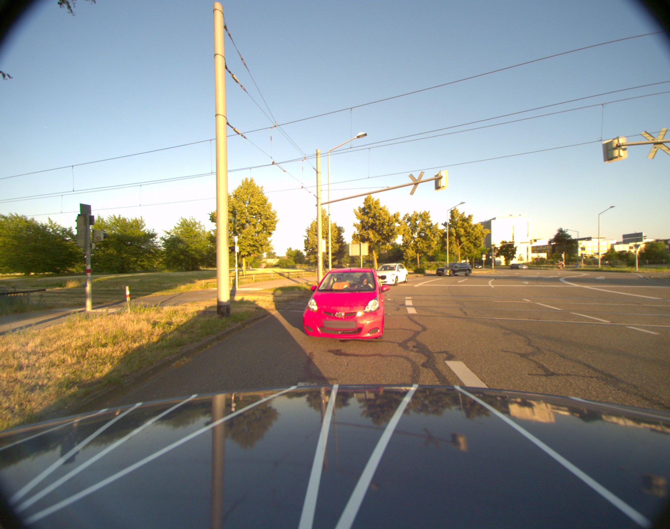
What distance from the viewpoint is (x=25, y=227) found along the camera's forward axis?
3076cm

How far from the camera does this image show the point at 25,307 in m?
8.72

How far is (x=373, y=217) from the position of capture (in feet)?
83.9

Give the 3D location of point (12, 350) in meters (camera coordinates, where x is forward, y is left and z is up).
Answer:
(4.66, 6.42, -1.64)

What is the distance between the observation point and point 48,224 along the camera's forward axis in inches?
1363

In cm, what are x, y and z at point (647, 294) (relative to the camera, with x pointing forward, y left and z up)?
(1020, -1347, -119)

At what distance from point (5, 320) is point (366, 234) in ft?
78.1

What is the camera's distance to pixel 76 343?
16.2 ft

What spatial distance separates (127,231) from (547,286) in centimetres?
5297

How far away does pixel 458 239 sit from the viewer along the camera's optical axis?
38.9 m

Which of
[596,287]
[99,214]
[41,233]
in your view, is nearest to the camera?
[596,287]

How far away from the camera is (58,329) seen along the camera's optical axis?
6489mm

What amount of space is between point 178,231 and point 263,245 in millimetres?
26429

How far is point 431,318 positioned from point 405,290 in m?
7.27

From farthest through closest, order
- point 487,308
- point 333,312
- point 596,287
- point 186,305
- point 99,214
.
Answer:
point 99,214, point 596,287, point 186,305, point 487,308, point 333,312

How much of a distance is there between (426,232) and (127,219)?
47.2m

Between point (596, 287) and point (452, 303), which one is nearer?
point (452, 303)

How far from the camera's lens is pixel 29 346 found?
484 centimetres

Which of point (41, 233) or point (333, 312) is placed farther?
point (41, 233)

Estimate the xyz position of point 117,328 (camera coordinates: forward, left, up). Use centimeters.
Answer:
(584, 544, -152)

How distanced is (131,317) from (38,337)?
82.9 inches

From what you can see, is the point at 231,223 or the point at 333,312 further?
the point at 231,223

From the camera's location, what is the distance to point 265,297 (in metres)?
12.7
